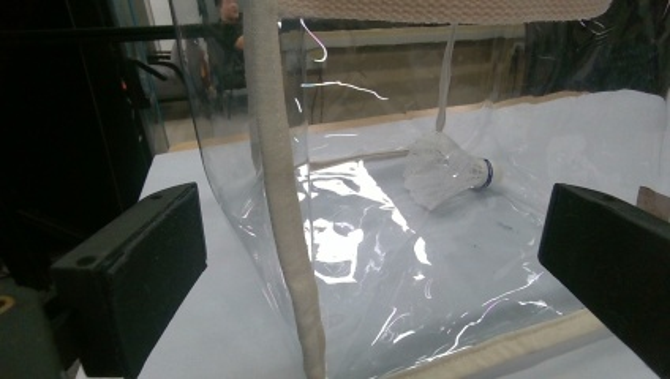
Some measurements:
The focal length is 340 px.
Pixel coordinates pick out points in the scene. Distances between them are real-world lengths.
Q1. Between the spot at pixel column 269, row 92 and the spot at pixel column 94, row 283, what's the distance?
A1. Roughly 0.068 metres.

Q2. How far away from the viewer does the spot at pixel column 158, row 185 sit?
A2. Roughly 0.334 metres.

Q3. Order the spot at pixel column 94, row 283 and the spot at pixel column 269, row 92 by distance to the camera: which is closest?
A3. The spot at pixel column 94, row 283.

